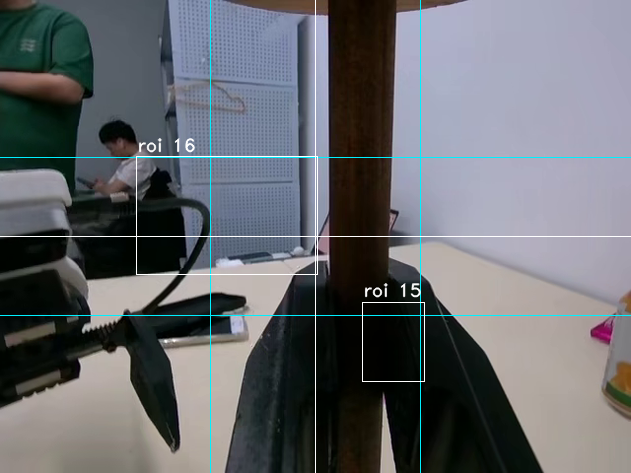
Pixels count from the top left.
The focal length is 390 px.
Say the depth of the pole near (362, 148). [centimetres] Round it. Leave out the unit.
7
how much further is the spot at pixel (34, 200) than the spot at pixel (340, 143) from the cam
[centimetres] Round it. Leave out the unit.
8
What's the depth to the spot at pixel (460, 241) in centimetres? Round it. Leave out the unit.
83
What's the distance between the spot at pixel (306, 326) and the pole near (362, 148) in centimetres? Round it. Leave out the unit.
3
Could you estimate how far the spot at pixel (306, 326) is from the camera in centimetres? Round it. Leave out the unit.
7
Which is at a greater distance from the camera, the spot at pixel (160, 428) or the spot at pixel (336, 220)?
spot at pixel (160, 428)
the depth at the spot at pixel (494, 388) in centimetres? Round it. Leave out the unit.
6
